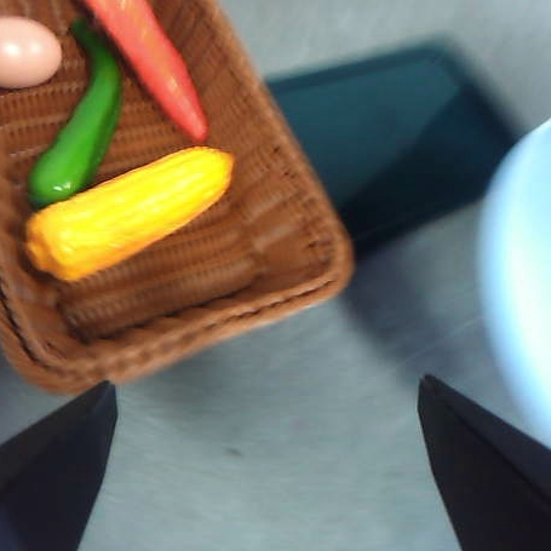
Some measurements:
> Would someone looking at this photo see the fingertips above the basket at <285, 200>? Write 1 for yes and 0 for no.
0
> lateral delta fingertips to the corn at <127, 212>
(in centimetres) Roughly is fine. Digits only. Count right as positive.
-8
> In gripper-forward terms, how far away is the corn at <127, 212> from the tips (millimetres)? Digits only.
194
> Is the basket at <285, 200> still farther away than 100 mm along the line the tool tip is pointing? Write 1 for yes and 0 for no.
1
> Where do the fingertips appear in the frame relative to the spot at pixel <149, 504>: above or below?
above
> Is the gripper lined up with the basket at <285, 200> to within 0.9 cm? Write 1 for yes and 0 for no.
0
